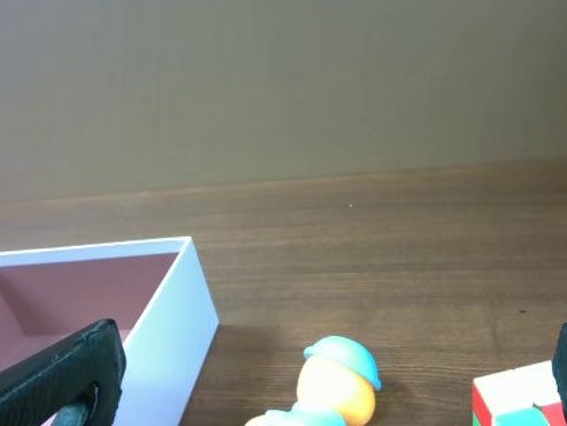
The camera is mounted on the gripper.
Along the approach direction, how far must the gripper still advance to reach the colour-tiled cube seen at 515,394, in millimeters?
roughly 90 mm

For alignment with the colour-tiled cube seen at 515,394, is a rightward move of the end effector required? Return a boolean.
true

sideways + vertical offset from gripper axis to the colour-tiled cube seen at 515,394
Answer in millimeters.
right 90 mm, down 124 mm

